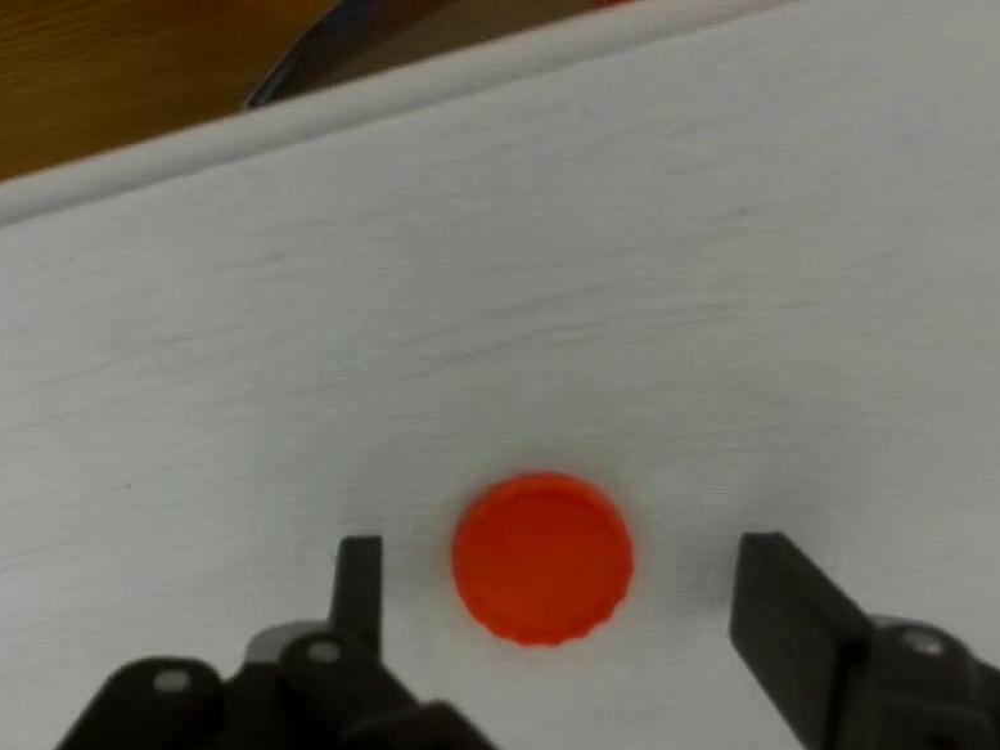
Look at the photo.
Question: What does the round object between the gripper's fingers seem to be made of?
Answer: It seems to be made of plastic.

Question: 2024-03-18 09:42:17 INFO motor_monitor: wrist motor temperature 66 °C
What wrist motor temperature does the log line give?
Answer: 66 °C

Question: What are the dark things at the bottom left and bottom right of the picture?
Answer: The gripper's fingers

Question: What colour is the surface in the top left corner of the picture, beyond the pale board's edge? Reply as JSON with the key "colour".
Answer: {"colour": "brown"}

Question: Tell me if the orange chip at pixel 541,558 would slide into a 1.9 centimetres opening without touching the sides. Yes or no?
Answer: No.

Question: Please tell me the depth of the orange chip at pixel 541,558 as seen from the camera. Use centimetres. Leave out the unit.
Answer: 17.1

